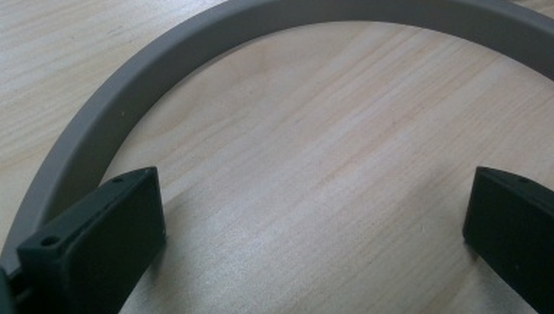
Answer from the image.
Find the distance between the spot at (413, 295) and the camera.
88 millimeters.
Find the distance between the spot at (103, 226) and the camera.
62 millimeters.
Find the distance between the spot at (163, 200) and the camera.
103 millimeters.
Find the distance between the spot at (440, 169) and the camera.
107 millimeters.
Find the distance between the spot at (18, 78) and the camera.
127 millimeters.
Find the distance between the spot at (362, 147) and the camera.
111 millimeters.
